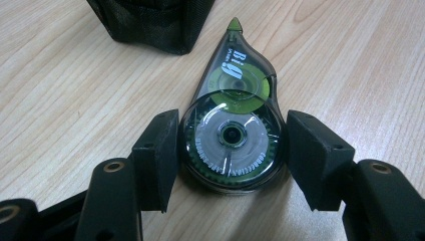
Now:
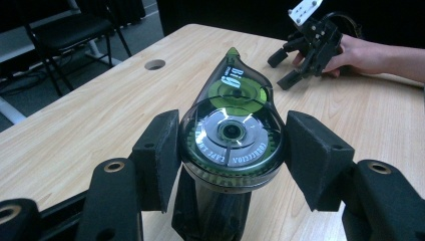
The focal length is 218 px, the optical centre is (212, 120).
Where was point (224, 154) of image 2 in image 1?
moved
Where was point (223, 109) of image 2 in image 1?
moved
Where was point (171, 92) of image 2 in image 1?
out of view
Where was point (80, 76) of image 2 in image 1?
out of view
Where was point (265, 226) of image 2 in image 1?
[247, 28]
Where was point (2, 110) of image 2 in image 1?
out of view
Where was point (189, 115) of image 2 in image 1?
moved
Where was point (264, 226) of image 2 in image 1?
[246, 28]
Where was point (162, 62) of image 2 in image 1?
out of view
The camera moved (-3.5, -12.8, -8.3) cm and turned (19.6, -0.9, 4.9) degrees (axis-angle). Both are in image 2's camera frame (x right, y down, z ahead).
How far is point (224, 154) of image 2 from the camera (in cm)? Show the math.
Same point in image 1: it moved, so can't triangulate
Depth by eye ≈ 9.1 cm
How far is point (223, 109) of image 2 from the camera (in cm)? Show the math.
Same point in image 1: it moved, so can't triangulate
Depth by eye ≈ 10.2 cm
